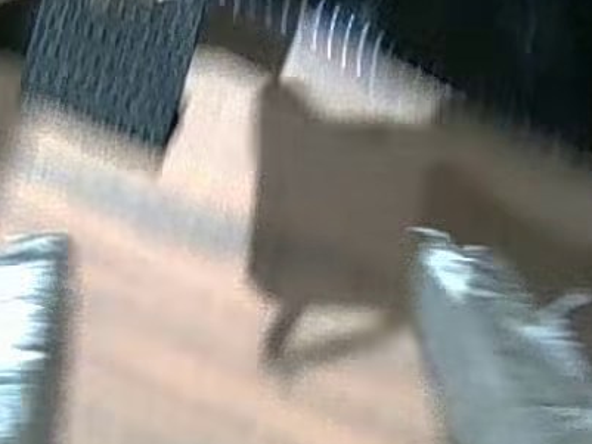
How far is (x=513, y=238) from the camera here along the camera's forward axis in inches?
10.52

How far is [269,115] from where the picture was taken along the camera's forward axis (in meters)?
0.26

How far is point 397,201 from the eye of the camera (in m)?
0.27

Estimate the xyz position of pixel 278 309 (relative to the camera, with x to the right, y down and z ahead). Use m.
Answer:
(-0.007, 0.027, 0.285)

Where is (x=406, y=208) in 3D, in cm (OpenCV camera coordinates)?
(2.9, -0.3, 26.7)

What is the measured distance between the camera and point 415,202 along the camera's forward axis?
26.6 centimetres

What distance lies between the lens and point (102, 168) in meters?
0.27

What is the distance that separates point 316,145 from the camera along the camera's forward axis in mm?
262

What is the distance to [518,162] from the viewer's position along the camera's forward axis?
0.846 ft

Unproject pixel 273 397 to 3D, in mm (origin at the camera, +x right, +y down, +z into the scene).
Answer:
(-8, 56, 298)

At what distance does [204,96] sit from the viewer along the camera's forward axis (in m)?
0.26

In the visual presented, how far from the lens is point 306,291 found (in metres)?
0.28
